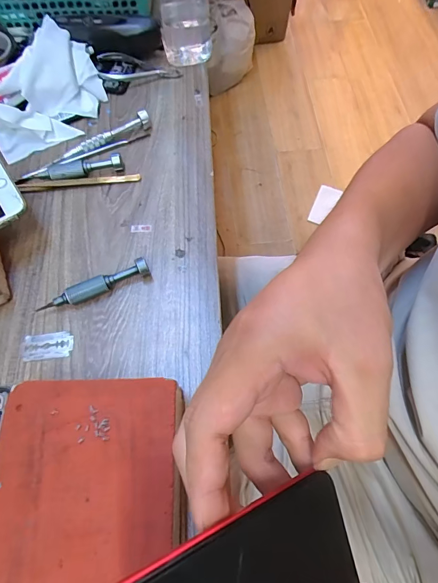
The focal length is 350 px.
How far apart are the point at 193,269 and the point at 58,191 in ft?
0.545

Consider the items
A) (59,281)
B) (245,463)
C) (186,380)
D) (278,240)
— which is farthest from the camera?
(278,240)

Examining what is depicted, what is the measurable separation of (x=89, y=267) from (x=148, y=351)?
0.100m

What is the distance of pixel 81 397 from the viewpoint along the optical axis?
23.7cm

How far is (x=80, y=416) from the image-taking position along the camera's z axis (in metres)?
0.232

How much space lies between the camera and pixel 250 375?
0.503 ft

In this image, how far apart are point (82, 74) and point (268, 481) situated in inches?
17.70

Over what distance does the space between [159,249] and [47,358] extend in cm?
13.3

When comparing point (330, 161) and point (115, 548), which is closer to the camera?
point (115, 548)

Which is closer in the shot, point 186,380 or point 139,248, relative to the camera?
point 186,380

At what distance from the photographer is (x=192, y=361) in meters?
0.286

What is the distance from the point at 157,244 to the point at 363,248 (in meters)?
0.197

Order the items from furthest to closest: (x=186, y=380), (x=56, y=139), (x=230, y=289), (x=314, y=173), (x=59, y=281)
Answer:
(x=314, y=173)
(x=230, y=289)
(x=56, y=139)
(x=59, y=281)
(x=186, y=380)

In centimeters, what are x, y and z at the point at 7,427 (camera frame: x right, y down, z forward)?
(-13.8, 8.9, 22.9)

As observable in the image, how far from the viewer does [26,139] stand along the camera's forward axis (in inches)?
14.95

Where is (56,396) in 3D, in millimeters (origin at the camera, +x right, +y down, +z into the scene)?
(-110, 71, 237)

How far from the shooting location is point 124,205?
0.351 meters

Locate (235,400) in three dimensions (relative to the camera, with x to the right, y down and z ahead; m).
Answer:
(0.007, 0.047, 0.151)

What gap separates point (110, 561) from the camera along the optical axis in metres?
0.198

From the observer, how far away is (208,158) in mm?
374

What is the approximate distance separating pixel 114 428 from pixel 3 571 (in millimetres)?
93

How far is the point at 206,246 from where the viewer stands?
0.330m

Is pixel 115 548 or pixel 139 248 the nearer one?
pixel 115 548
